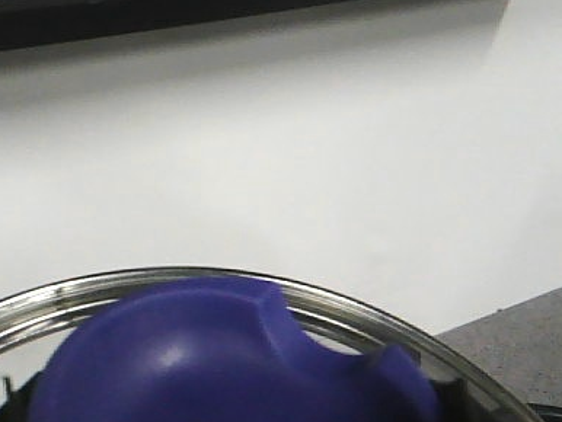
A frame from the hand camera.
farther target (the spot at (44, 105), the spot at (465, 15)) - The spot at (465, 15)
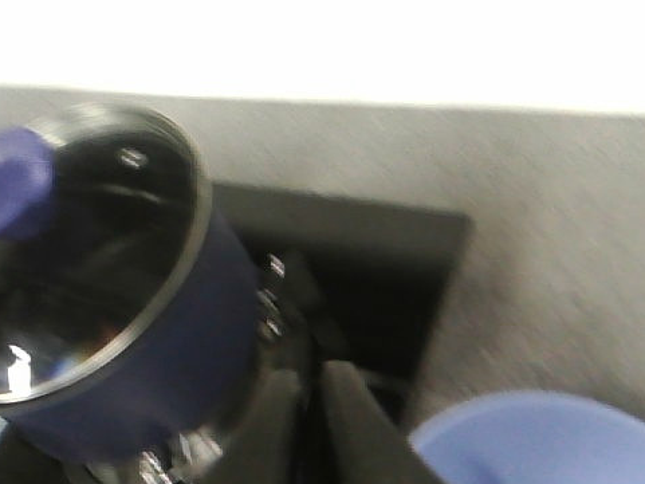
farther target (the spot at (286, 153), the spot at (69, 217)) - The spot at (286, 153)
